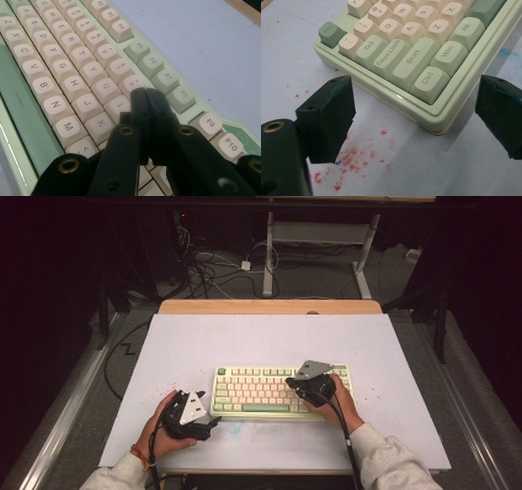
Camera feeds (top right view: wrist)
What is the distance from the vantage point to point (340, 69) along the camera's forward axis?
16.6 cm

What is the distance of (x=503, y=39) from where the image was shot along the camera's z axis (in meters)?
0.12

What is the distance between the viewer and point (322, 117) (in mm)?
74

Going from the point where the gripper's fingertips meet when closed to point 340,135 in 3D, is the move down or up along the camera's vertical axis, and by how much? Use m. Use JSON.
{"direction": "down", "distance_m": 0.023}

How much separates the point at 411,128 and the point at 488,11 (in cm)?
9.9

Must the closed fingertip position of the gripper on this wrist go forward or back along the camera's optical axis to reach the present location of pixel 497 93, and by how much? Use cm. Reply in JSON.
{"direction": "back", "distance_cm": 2.6}

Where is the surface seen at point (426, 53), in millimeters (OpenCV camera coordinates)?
(24, -30, 119)

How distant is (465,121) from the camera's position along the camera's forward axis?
0.12m

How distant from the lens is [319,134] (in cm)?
7.6

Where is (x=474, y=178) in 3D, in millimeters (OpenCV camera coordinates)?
(49, 48, 101)

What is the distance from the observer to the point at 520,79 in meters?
0.12

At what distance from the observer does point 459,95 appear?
0.11 meters

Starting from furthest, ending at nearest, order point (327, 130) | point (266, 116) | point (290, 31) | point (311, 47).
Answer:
point (290, 31) > point (311, 47) > point (266, 116) > point (327, 130)

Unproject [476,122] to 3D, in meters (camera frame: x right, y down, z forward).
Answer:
(0.057, 0.016, 0.115)

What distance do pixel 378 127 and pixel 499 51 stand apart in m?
0.11

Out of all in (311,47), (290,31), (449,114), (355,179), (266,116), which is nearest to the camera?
(449,114)

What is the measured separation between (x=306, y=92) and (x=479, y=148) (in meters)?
0.17

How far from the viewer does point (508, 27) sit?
4.77 inches

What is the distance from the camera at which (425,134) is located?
12.4 centimetres

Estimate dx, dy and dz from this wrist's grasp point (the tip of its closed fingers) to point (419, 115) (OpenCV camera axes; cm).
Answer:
(0.4, 1.5, 0.3)

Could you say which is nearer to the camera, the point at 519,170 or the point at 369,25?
the point at 519,170

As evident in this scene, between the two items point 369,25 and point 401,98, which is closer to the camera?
point 401,98

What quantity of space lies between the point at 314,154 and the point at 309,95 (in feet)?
0.39

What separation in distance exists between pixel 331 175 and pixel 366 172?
29 mm

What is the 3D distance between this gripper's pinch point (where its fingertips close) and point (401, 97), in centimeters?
1.4

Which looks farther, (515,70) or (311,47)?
(311,47)

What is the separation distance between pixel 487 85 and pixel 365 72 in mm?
85
